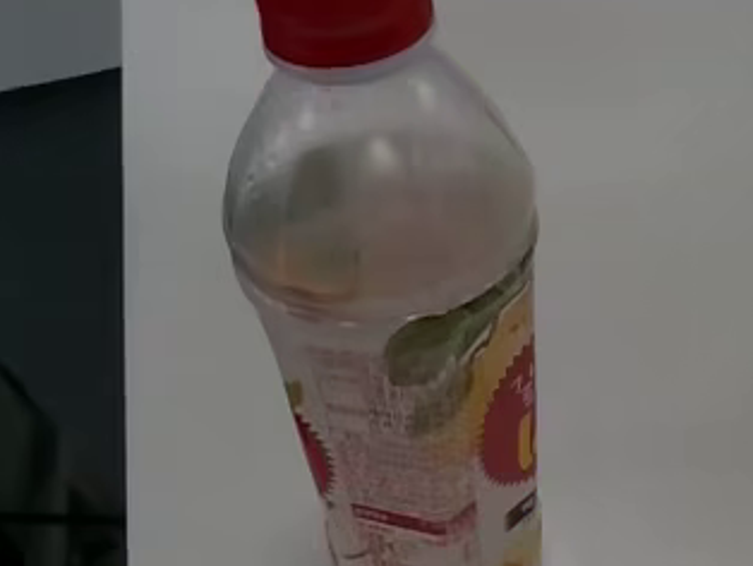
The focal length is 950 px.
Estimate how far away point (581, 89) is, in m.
0.48
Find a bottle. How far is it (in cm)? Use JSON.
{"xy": [387, 243], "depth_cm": 17.2}
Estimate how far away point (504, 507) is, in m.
0.25
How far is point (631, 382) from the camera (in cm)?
34.8
